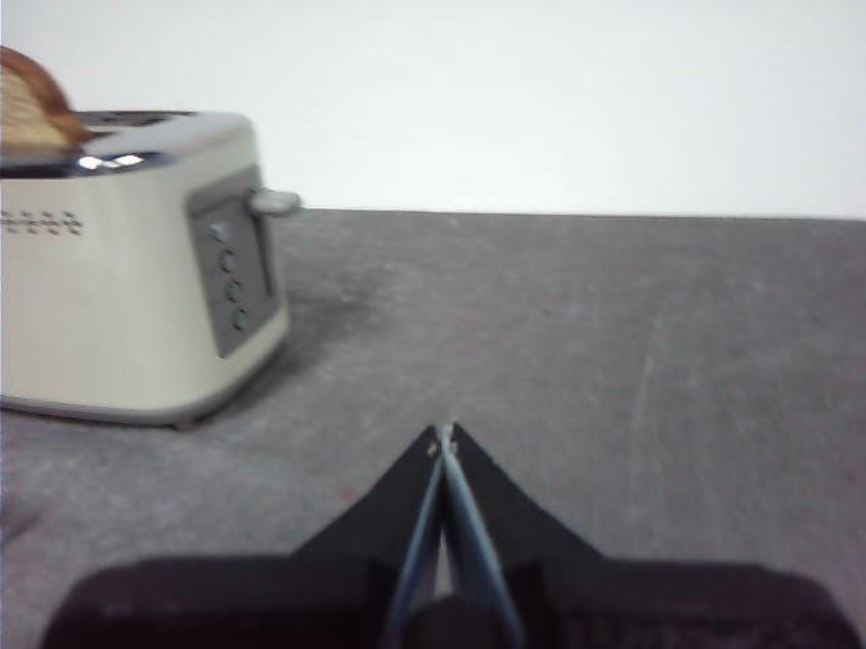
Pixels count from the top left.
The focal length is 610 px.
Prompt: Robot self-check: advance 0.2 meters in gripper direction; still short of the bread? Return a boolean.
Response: true

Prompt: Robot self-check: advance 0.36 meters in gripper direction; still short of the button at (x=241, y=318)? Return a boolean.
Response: false

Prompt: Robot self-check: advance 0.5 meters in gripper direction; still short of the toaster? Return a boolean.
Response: false

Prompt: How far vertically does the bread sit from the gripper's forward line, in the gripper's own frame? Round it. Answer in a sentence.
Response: Nudge it 0.05 meters up.

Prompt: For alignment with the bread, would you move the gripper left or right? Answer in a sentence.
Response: That's left.

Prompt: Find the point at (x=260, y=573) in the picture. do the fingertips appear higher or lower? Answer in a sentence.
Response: In the picture, the fingertips appear higher than the point at (x=260, y=573).

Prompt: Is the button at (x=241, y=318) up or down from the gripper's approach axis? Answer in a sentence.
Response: Move down.

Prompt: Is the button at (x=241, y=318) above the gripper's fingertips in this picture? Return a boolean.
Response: True.

